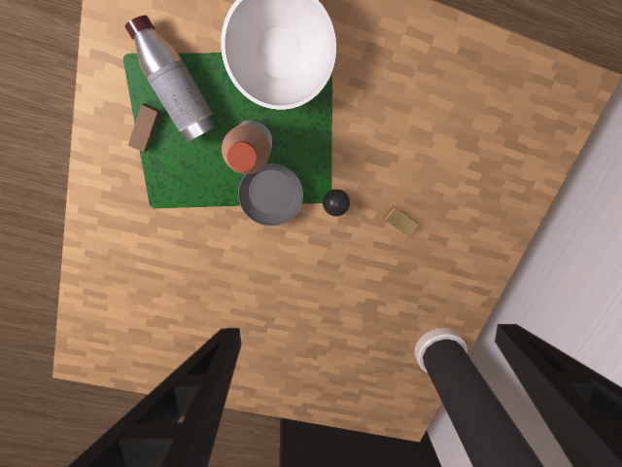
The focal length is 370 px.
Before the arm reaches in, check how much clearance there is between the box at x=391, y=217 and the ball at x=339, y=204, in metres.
0.06
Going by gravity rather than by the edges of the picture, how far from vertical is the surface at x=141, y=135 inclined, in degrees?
90
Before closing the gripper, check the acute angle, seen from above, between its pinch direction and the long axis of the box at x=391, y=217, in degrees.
38
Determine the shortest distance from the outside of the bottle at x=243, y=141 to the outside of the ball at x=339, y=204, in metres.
0.10
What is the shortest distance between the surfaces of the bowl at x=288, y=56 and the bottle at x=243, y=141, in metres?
0.02
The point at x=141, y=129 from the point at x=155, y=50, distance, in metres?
0.10
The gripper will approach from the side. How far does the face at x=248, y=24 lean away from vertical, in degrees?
37
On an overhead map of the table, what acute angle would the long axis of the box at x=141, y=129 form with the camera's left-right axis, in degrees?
63
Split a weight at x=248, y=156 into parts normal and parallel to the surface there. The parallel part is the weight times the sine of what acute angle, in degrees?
0
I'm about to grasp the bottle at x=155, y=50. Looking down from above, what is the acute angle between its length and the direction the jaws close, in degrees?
66
